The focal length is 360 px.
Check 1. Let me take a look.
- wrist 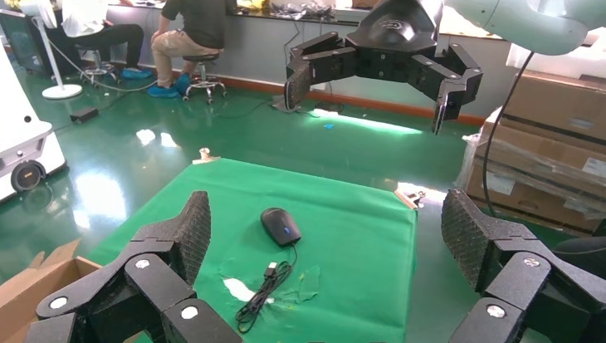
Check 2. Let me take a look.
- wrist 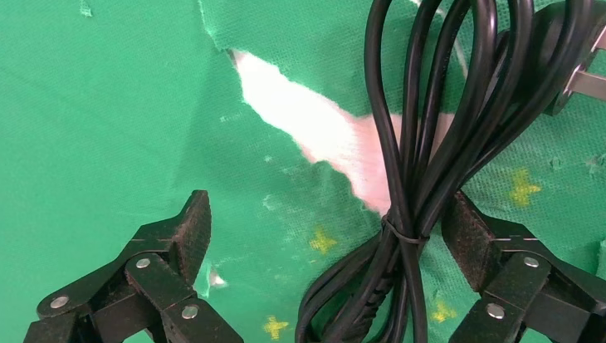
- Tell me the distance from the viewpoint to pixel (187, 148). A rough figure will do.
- 0.2 metres.
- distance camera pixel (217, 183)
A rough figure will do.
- 0.2 metres.
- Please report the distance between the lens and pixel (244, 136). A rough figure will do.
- 0.2 metres.
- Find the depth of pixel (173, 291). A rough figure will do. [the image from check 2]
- 0.1 metres.
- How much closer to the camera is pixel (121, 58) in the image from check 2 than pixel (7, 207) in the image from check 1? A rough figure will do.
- 1.5 metres.
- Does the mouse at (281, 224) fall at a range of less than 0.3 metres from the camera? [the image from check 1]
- No.
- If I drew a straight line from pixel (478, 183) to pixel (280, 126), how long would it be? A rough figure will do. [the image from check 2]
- 0.1 metres.
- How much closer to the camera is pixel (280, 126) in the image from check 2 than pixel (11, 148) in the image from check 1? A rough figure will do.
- 1.4 metres.
